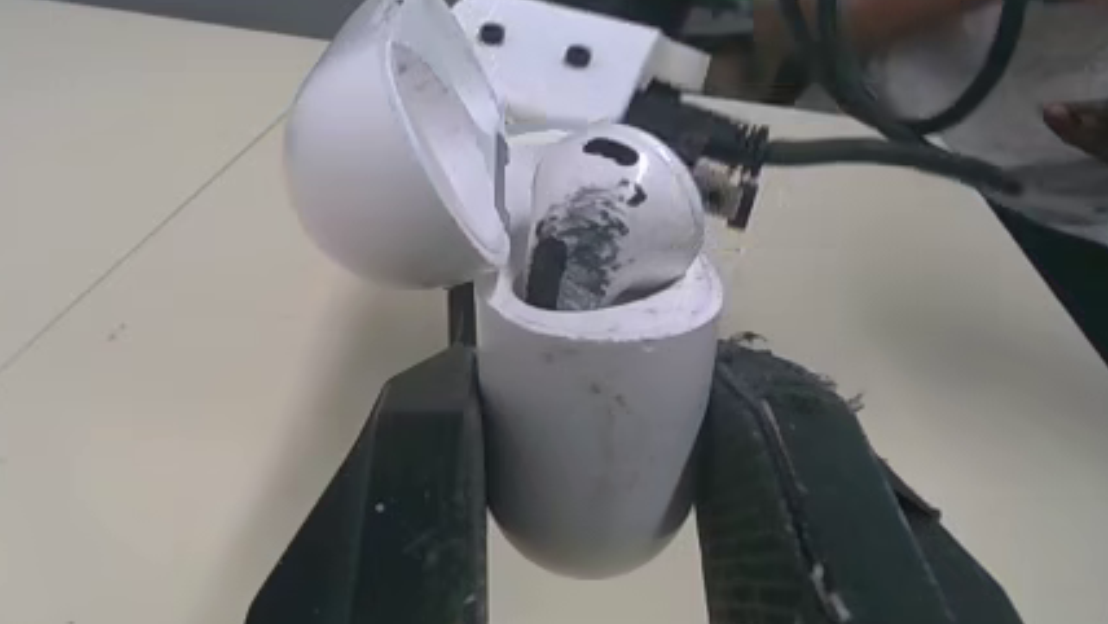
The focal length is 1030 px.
(1) From the camera's viewpoint, on which side of the lid is the earbud at (617, 231) not located: left or right?
Solution: left
(2) Would shifting the earbud at (617, 231) a little to the right in the picture bring it closer to the lid there?
Solution: no
